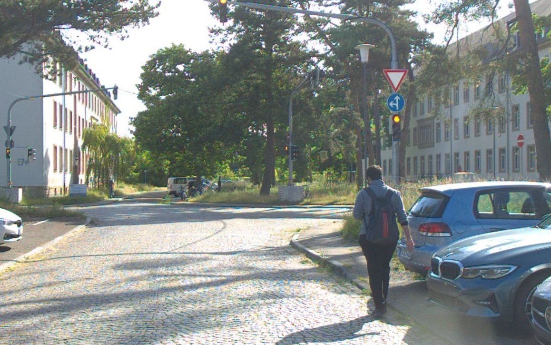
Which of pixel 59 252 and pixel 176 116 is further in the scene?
pixel 176 116

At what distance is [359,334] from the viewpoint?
7.96 metres

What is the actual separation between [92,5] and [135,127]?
40.2m

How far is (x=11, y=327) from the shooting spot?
798 centimetres

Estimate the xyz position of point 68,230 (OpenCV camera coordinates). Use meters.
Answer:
(-6.47, 1.74, 23.74)

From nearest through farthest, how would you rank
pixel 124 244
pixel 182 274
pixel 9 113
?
pixel 182 274 → pixel 124 244 → pixel 9 113

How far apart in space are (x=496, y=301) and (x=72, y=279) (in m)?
6.82

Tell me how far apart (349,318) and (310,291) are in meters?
1.98

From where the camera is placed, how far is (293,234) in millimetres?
22485

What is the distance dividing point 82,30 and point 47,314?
757 inches

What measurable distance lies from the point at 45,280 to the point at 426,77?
20113mm

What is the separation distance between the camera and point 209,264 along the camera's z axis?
1399cm

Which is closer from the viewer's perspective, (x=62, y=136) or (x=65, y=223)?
(x=65, y=223)

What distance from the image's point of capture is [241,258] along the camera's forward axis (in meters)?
15.4

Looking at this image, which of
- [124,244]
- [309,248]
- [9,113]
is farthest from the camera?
[9,113]

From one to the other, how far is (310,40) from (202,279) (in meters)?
38.3

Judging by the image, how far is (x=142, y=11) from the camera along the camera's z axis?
28938 mm

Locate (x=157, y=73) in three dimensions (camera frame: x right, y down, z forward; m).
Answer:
(-10.59, -8.40, 68.18)

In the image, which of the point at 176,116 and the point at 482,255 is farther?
the point at 176,116

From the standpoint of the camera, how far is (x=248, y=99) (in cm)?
5142

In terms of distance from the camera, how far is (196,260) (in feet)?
47.6

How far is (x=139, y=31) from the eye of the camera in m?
33.8

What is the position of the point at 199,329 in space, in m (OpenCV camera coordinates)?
(-0.79, 1.53, 7.85)
